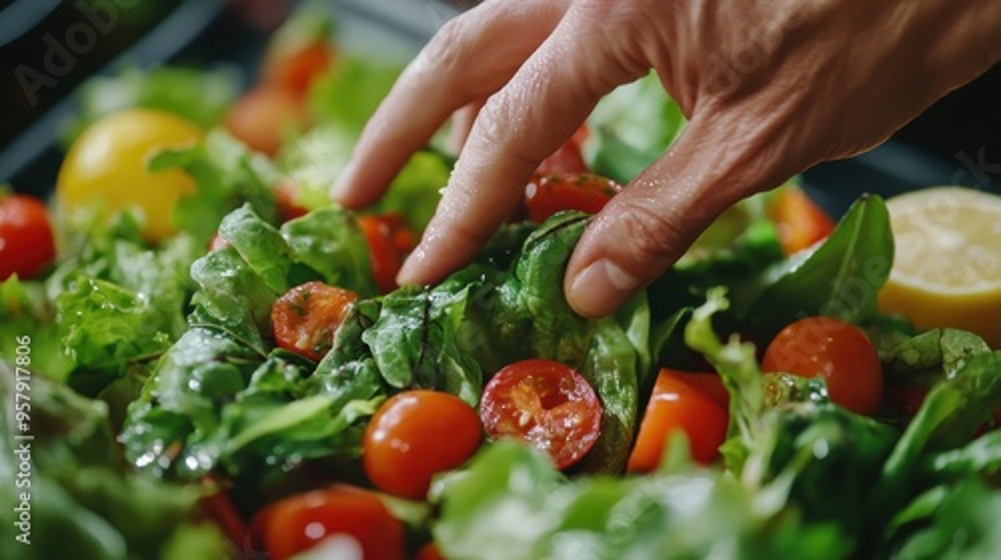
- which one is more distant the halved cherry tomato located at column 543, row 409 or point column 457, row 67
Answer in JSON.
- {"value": "point column 457, row 67"}
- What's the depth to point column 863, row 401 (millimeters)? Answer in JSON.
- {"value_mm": 449}
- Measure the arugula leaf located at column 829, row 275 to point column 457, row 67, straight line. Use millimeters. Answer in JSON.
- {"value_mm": 118}
